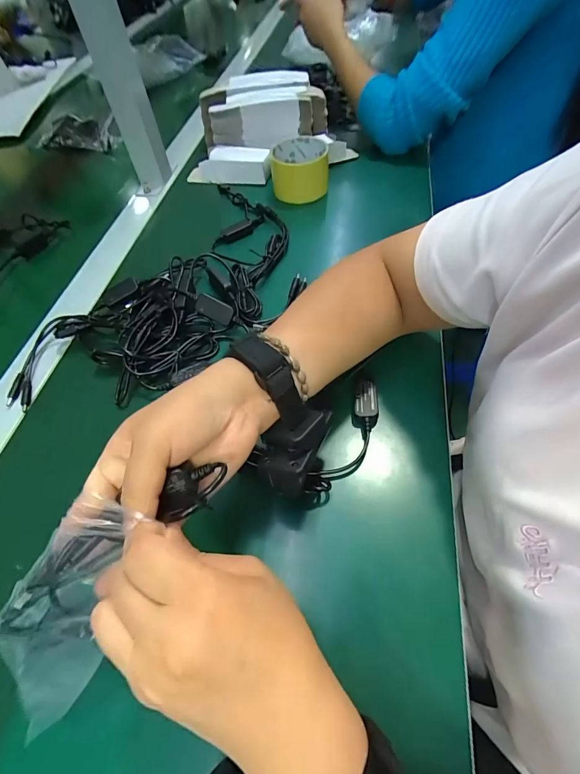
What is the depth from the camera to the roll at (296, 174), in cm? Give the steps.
Edges: (300, 136), (300, 205)
Physical size parallel to the image plane ≈ 10.0 cm
Size in pixels = 205 - 136 = 69 px
Focal length ≈ 380 px
Distance from the camera = focal length * physical size / size in pixels = 380 * 10.0 / 69 = 55.1 cm
